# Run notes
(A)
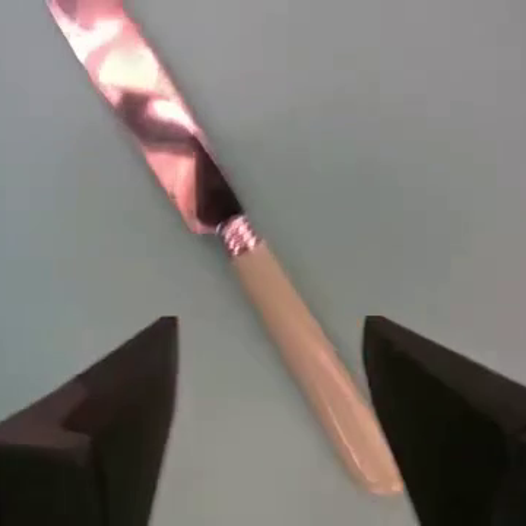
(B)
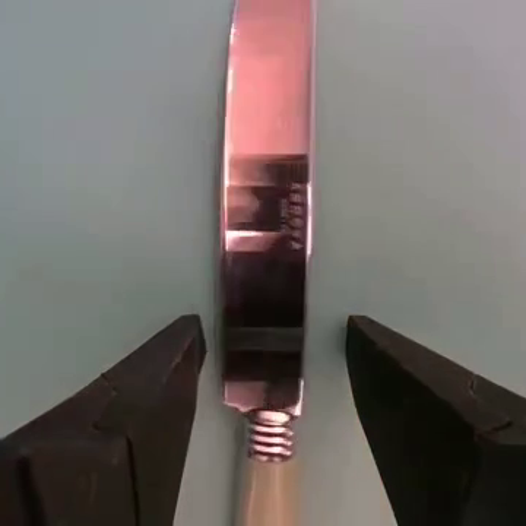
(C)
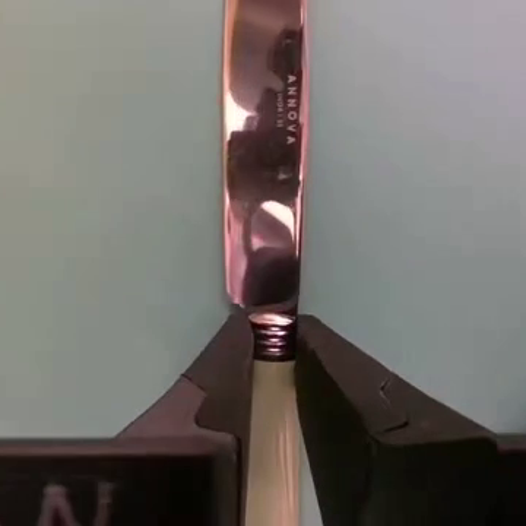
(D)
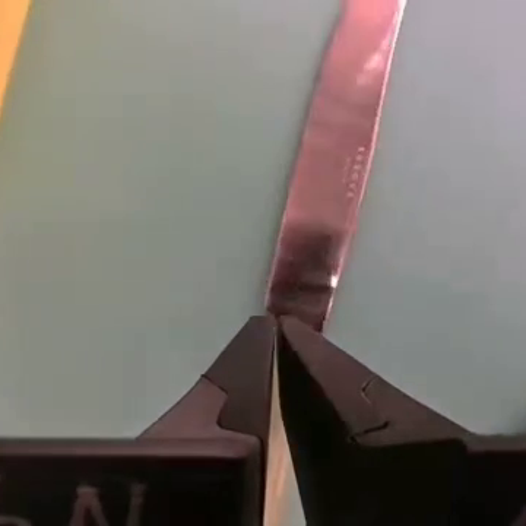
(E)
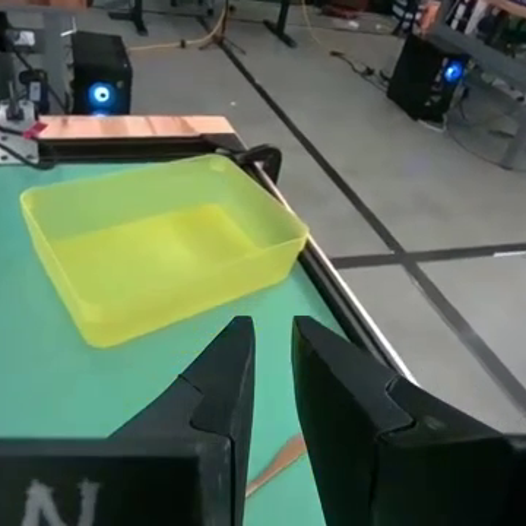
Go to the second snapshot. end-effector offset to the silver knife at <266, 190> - Left by 4 mm; up by 34 mm; forward by 3 mm
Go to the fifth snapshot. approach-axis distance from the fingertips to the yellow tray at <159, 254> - 413 mm
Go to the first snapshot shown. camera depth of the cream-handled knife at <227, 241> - 149 mm
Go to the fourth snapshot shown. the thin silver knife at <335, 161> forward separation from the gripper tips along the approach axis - 42 mm
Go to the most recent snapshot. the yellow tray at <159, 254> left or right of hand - Left
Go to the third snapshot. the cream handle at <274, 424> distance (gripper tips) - 19 mm
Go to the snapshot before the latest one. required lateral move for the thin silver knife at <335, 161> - Right
